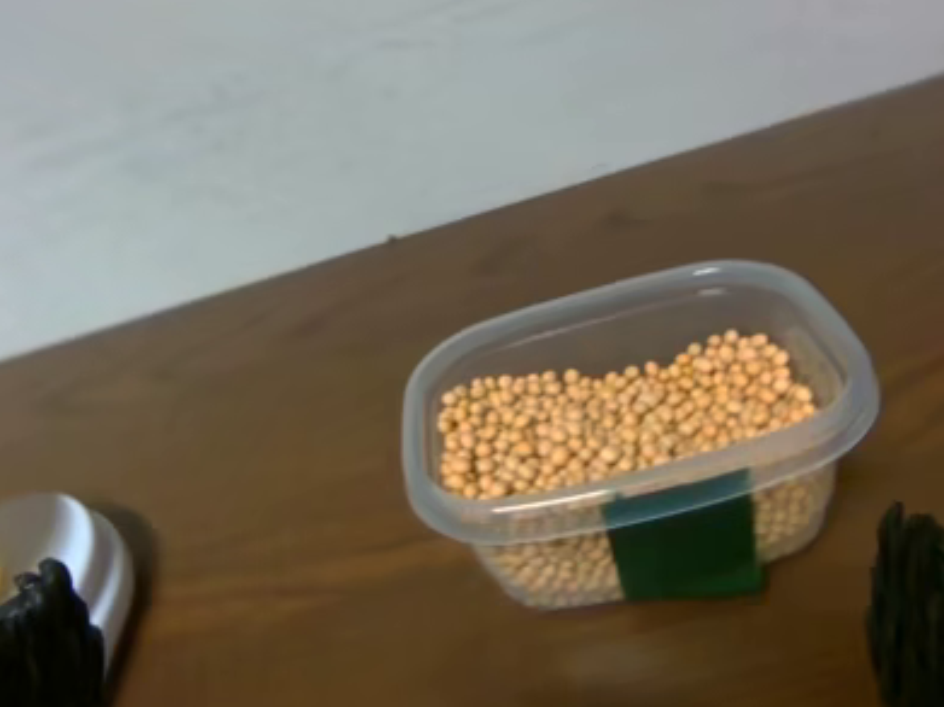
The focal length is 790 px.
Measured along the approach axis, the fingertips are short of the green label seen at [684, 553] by 13 cm.
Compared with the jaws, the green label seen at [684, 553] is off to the right.
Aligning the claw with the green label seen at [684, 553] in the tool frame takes 7 cm to the right and 10 cm down.
